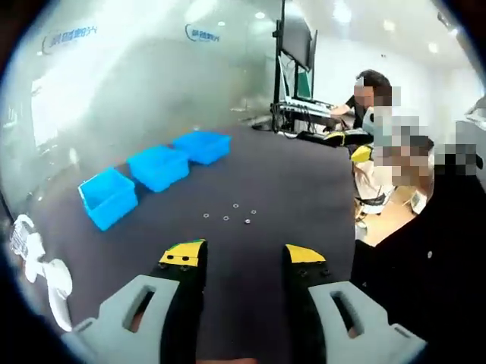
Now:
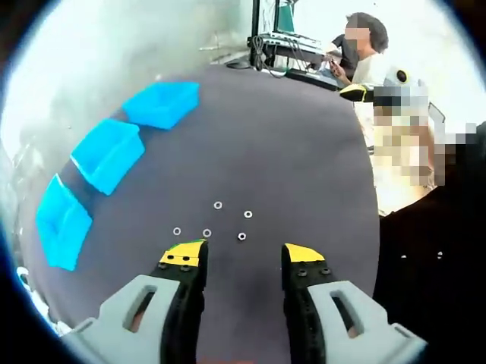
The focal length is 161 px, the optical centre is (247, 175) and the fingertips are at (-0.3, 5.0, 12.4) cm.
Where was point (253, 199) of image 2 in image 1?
[258, 213]
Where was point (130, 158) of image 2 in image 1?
[178, 174]
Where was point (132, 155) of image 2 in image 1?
[179, 173]
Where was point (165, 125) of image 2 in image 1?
[204, 161]
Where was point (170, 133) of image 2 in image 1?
[208, 167]
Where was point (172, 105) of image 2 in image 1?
[213, 148]
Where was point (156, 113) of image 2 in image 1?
[200, 151]
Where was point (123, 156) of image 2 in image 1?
[172, 171]
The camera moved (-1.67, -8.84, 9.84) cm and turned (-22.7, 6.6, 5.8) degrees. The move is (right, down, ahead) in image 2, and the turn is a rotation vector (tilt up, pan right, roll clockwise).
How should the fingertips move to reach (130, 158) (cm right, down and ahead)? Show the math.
Same point in image 1: (178, 174)
Lens distortion: too large to triangulate
Estimated depth ≈ 21.6 cm
Right of the camera ≈ -19.5 cm
Down from the camera ≈ -2.8 cm
Offset = (right, down, depth) - fingertips = (-19.5, -2.8, 21.6) - (-0.3, 5.0, 12.4) = (-19.2, -7.8, 9.2) cm
Between the fingers? no
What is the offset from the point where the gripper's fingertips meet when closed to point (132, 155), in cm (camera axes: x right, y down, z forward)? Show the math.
Same point in image 1: (179, 173)
Lens distortion: too large to triangulate
Estimated depth ≈ 21.8 cm
Right of the camera ≈ -19.3 cm
Down from the camera ≈ -3.3 cm
Offset = (right, down, depth) - fingertips = (-19.3, -3.3, 21.8) - (-0.3, 5.0, 12.4) = (-19.0, -8.3, 9.4) cm
Between the fingers? no
